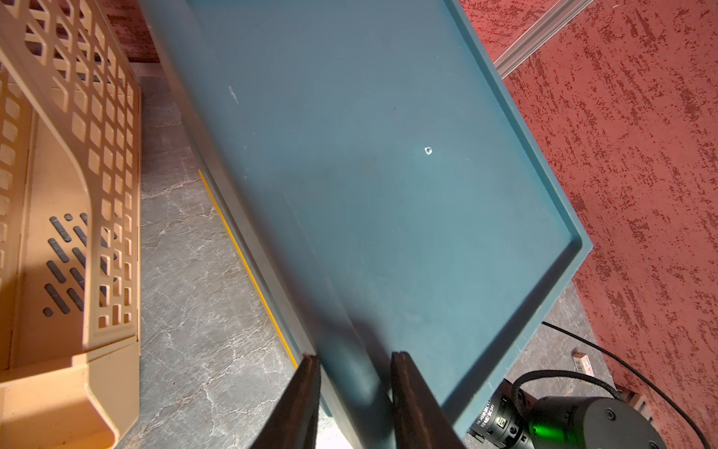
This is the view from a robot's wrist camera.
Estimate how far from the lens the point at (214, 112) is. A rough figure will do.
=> 9cm
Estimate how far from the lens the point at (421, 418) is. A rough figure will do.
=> 6cm
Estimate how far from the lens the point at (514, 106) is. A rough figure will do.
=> 17cm
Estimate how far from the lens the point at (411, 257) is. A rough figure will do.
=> 11cm
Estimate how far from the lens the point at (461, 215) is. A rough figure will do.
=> 13cm
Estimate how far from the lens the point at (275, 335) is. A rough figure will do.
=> 28cm
